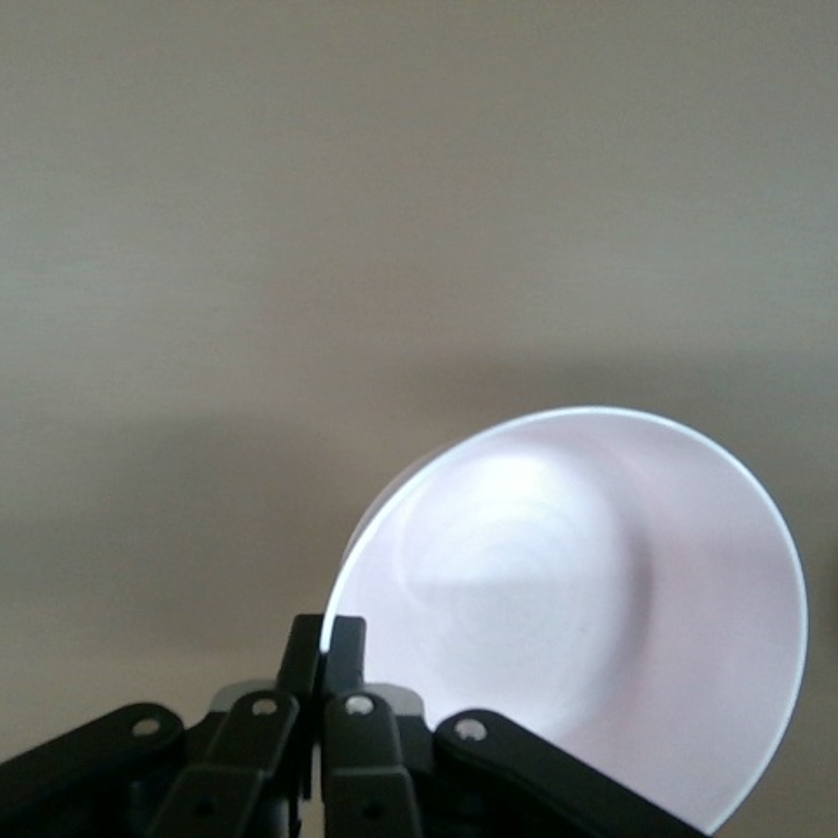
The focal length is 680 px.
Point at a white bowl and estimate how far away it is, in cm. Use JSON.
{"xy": [580, 571], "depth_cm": 20.1}
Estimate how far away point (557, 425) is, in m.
0.178
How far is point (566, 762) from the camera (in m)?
0.104
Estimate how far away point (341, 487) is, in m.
0.343
